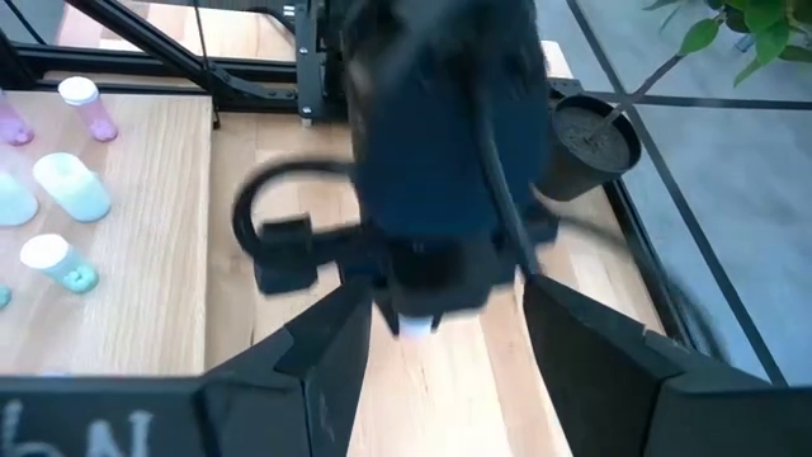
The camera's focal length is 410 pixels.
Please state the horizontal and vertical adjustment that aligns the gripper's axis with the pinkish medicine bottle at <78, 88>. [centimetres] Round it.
Move 31 centimetres to the left and 5 centimetres up.

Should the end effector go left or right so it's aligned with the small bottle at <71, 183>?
Should be left.

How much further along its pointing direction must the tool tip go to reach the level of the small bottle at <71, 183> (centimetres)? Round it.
Still 22 centimetres.

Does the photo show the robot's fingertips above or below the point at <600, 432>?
In the photo, the robot's fingertips are above the point at <600, 432>.

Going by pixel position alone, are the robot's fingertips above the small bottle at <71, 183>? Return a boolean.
False.

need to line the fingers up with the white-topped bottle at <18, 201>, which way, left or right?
That's left.

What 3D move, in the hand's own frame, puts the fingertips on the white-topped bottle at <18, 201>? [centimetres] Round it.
In the end effector's own frame, reaching the white-topped bottle at <18, 201> takes a move of 35 centimetres to the left, 4 centimetres down and 23 centimetres forward.

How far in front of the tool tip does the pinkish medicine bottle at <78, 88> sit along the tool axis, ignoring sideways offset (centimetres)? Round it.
It's 28 centimetres.

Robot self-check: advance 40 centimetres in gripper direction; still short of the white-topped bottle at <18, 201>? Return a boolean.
False

